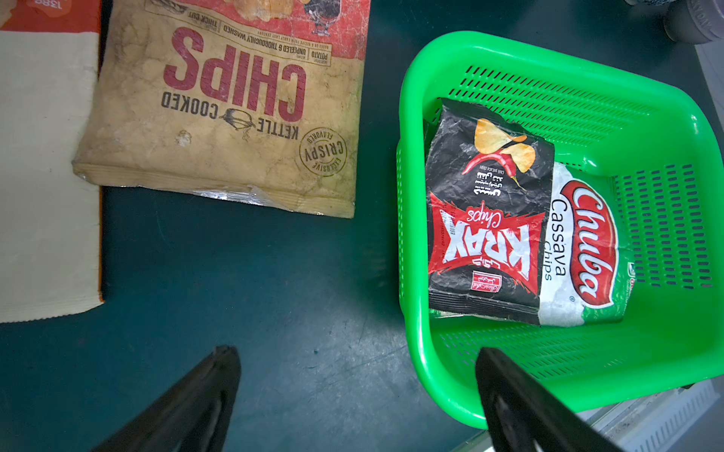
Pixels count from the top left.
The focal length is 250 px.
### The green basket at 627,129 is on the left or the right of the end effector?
right

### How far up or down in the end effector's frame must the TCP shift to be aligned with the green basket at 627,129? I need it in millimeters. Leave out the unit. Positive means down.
-47

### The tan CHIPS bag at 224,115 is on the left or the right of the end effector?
left

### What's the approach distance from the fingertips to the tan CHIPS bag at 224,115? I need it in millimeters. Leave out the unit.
164

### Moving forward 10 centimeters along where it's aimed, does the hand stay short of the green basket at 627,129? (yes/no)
Yes

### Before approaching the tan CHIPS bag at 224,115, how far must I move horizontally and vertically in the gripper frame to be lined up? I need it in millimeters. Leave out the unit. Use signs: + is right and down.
(-112, -65)

